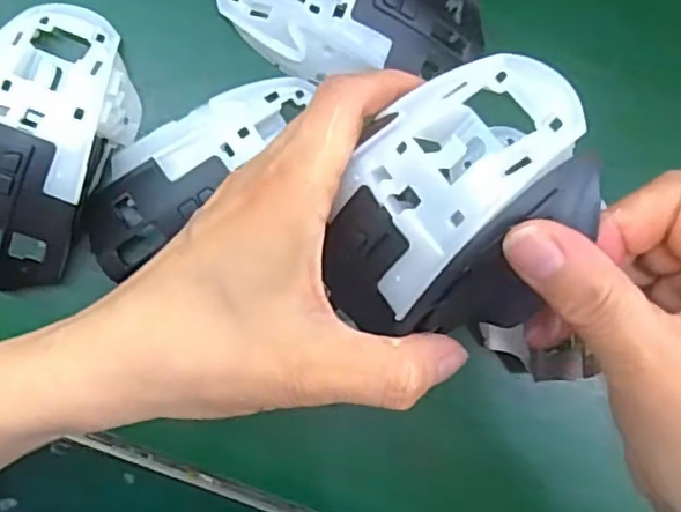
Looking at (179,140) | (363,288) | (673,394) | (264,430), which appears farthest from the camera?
(264,430)

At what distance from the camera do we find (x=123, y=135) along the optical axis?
289 millimetres

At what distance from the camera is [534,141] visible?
0.206 m

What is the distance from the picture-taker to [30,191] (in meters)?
0.260

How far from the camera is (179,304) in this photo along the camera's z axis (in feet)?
0.653

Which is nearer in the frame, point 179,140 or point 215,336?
point 215,336

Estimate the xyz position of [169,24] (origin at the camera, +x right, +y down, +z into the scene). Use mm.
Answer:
(-74, -100, 295)

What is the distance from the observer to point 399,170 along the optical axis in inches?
8.44

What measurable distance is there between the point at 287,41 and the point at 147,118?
2.71 inches

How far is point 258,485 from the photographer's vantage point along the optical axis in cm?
31.7

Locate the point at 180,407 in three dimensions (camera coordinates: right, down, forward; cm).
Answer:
(-4.5, 4.3, 19.9)

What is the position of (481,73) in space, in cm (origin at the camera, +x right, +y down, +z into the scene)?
(4.4, -5.7, 22.1)

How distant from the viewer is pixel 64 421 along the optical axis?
0.203 metres

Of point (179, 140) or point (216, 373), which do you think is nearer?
point (216, 373)

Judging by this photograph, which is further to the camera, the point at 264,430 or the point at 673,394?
the point at 264,430

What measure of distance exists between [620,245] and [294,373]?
101 millimetres

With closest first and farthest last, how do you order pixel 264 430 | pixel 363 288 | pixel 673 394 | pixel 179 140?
1. pixel 673 394
2. pixel 363 288
3. pixel 179 140
4. pixel 264 430

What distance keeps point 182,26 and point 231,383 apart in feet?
0.559

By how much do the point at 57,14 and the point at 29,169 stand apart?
0.071m

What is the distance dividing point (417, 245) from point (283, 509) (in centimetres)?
17.0

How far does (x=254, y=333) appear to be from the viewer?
20.1 cm

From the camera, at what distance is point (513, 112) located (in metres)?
0.212

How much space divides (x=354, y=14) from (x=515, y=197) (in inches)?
4.72
